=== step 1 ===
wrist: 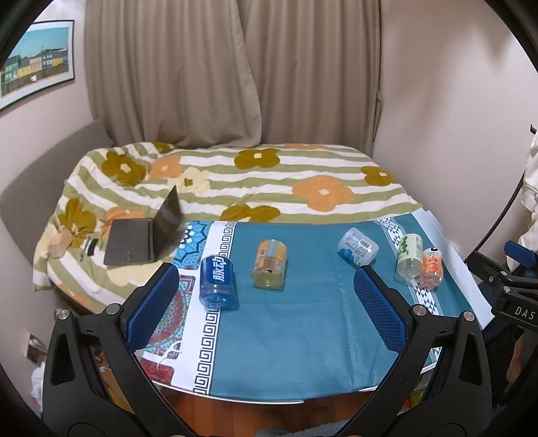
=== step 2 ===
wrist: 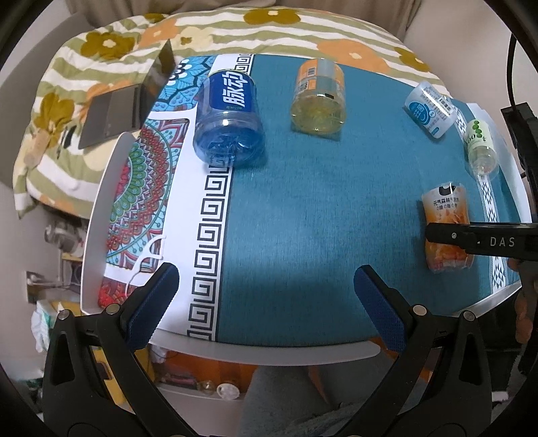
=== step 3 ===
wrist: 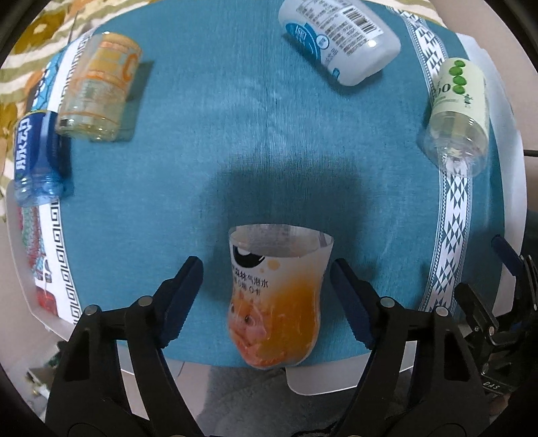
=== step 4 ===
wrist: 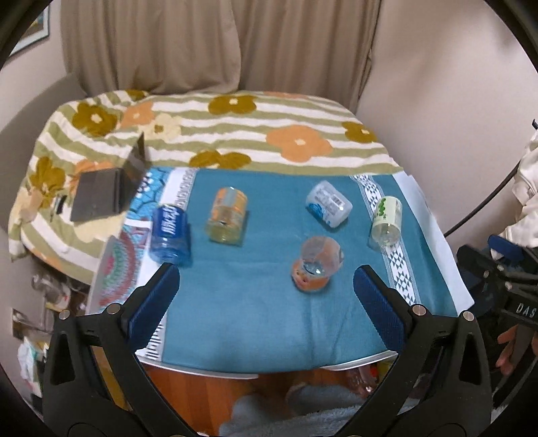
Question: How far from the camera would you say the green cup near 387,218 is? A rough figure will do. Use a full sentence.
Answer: The distance from the camera to the green cup near 387,218 comes out to 352 millimeters.

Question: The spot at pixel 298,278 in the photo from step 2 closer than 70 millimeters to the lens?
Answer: No.

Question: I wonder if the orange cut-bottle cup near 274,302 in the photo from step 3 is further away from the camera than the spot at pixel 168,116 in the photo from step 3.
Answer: No.

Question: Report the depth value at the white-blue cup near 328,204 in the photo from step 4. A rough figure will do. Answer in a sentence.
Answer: The camera is separated from the white-blue cup near 328,204 in the photo from step 4 by 369 millimeters.

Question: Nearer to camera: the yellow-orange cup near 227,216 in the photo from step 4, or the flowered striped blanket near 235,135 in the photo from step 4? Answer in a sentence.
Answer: The nearer to the camera, of the yellow-orange cup near 227,216 in the photo from step 4 and the flowered striped blanket near 235,135 in the photo from step 4, is the yellow-orange cup.

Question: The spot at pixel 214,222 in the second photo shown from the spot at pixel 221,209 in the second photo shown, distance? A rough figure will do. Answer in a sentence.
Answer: As the crow flies, the spot at pixel 214,222 in the second photo shown to the spot at pixel 221,209 in the second photo shown is 15 millimeters.

